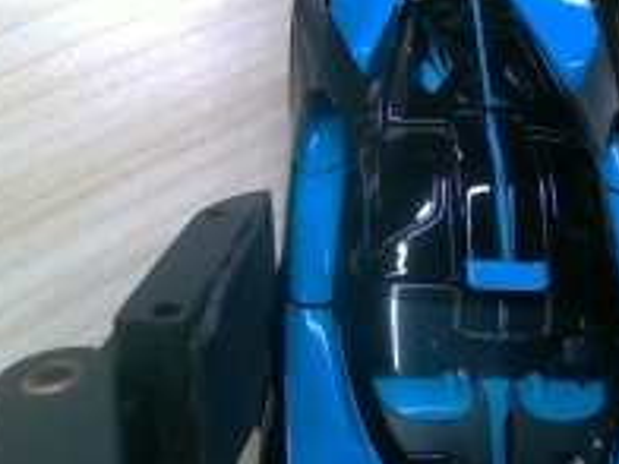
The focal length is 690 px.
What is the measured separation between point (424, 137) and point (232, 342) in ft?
0.13

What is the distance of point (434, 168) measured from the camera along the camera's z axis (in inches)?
3.66

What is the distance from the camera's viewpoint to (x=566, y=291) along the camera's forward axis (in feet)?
0.28

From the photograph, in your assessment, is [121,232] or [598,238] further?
[121,232]

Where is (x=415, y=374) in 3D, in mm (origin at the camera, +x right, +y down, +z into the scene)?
(13, 17, 84)

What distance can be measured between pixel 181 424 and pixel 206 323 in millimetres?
10

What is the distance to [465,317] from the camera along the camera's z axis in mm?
85

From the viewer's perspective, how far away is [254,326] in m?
0.09

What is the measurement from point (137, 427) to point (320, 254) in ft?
0.11

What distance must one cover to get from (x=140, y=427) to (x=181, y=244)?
2.2 centimetres

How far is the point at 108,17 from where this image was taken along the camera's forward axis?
0.542 feet

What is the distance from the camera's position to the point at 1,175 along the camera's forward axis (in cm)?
14.4

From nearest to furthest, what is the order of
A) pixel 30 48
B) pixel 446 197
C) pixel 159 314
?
pixel 159 314 → pixel 446 197 → pixel 30 48

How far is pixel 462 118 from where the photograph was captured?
9.6cm

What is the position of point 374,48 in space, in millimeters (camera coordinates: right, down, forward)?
(10, -29, 106)

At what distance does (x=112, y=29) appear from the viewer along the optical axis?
0.534ft

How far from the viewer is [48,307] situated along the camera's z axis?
130 millimetres

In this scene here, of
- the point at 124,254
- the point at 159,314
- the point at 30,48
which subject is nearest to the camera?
the point at 159,314

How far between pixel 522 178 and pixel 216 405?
0.05 meters

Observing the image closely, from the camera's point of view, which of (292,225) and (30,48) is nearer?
(292,225)

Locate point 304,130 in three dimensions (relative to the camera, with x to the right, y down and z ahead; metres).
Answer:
(0.000, -0.015, 0.102)

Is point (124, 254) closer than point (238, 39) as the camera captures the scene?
Yes
